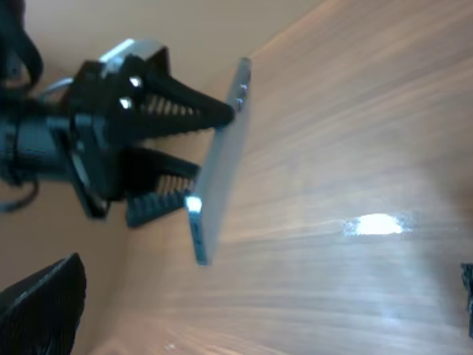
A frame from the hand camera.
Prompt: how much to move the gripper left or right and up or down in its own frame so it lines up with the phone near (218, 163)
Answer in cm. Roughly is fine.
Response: Left by 4 centimeters, then down by 5 centimeters

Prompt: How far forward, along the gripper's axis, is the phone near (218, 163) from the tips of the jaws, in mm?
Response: 143 millimeters

